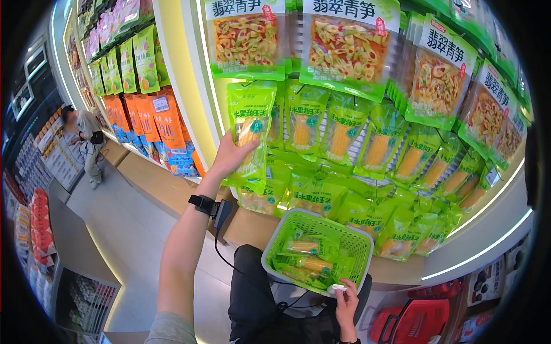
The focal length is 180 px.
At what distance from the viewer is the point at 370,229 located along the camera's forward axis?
608 mm

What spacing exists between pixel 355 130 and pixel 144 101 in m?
0.81

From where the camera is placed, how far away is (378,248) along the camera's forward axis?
1.972 ft

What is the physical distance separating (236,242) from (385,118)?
33.35 inches

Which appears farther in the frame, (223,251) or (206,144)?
(223,251)

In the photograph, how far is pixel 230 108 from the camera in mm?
430

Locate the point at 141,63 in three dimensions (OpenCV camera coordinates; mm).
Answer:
(-440, -345, 398)

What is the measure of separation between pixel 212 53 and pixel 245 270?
2.265ft

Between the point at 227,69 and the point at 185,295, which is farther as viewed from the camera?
the point at 227,69

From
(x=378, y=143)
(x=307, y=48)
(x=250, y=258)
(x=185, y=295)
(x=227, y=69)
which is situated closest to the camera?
(x=185, y=295)

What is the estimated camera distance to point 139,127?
718 mm

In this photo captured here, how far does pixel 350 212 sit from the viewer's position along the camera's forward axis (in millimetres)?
593

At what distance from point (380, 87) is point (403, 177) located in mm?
350

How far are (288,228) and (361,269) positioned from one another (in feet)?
1.20

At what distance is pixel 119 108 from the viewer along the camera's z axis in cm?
70.2

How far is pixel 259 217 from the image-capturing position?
89.5 cm

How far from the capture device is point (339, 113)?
43.4 cm

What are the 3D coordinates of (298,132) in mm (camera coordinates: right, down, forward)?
(82, -102, 535)

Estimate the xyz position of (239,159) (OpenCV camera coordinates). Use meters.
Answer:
(-0.071, -0.015, 0.394)

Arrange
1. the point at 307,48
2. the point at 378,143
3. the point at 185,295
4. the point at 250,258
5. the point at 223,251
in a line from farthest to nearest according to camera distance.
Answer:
the point at 223,251 → the point at 250,258 → the point at 378,143 → the point at 307,48 → the point at 185,295

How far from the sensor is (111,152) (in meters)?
1.21

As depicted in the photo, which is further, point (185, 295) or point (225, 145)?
point (225, 145)

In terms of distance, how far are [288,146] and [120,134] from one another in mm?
1270
